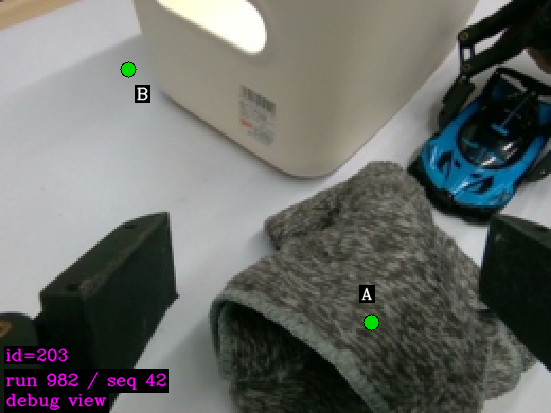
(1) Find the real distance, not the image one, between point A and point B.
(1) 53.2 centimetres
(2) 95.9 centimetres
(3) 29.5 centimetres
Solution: (3)
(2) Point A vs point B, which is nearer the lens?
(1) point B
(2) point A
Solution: (2)
